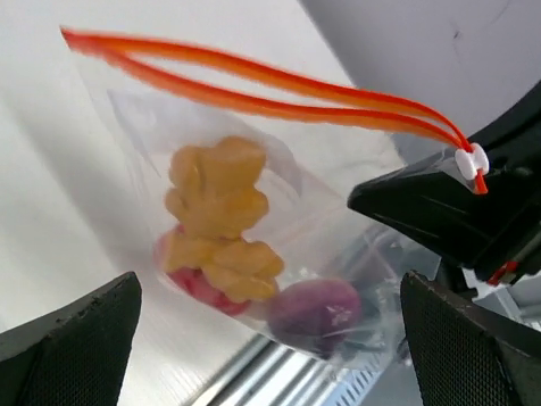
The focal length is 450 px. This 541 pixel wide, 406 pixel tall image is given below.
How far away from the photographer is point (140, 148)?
1.636 ft

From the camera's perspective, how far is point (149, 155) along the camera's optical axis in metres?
0.50

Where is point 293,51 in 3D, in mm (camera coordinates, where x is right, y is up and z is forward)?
(36, 232, 698)

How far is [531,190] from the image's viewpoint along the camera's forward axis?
223 millimetres

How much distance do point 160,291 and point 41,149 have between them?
184 millimetres

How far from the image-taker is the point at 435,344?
117 mm

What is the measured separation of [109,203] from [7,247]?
10.3 cm

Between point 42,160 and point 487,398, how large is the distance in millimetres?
449

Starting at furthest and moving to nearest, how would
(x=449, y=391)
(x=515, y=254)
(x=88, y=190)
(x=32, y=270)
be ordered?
(x=88, y=190) > (x=32, y=270) > (x=515, y=254) > (x=449, y=391)

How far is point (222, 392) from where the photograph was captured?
456mm

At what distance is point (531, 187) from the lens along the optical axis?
22.2 cm

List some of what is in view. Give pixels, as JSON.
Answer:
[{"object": "zipper", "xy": [248, 77]}]

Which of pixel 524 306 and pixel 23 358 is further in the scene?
pixel 524 306

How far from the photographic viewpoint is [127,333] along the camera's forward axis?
0.14 metres

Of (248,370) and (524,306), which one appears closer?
(248,370)

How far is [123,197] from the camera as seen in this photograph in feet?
1.54

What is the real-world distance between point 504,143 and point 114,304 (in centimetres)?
20.6

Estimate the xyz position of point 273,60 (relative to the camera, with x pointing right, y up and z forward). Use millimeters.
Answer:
(4, 209, 666)
